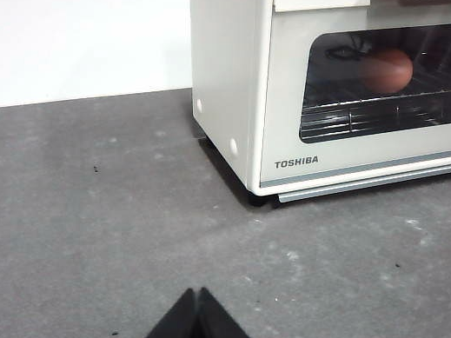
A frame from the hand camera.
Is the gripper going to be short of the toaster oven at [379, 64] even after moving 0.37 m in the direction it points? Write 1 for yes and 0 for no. 0
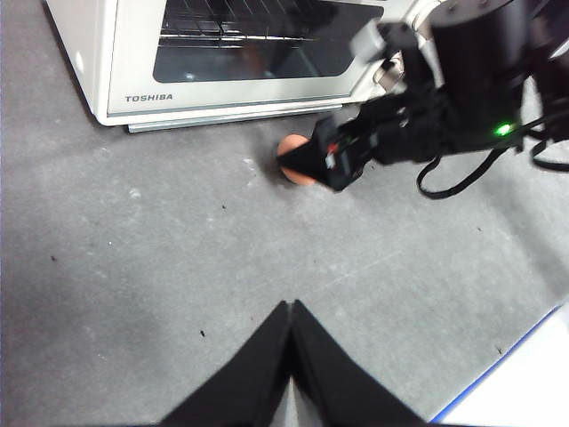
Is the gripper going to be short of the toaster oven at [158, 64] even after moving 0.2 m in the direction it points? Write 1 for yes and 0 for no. 1
